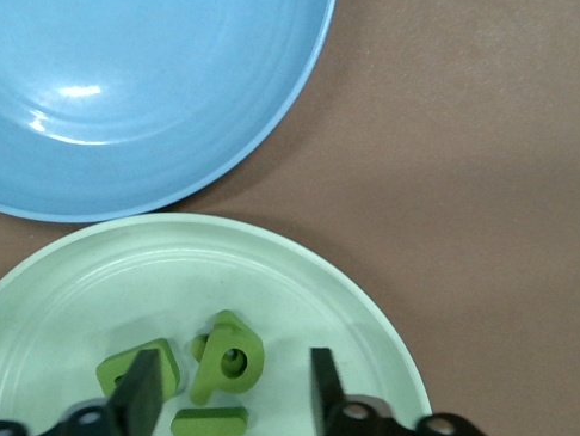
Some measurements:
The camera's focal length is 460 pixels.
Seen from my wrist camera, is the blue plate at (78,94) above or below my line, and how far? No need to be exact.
up by 10 centimeters

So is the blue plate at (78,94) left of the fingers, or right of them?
left

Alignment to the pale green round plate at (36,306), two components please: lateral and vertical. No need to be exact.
left by 8 centimeters, then up by 1 centimeter

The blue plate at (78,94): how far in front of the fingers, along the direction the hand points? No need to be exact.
5 centimeters

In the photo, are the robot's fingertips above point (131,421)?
yes

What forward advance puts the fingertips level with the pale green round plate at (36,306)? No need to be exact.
3 centimeters

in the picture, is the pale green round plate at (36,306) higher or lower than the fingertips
higher

